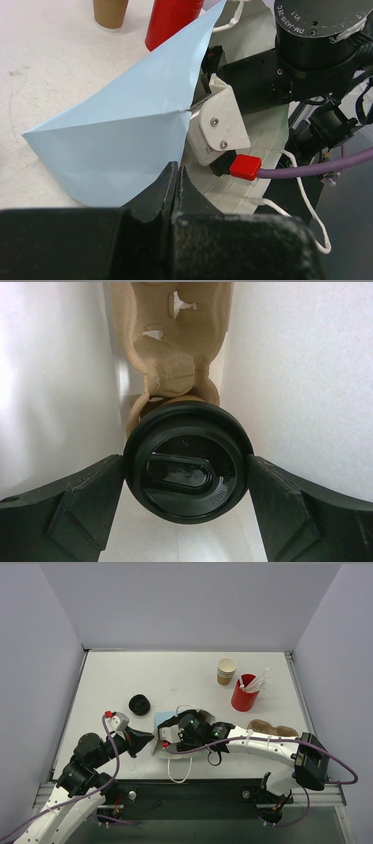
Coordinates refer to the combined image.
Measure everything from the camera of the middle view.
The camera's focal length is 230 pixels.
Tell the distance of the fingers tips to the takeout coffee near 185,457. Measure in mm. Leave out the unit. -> 12
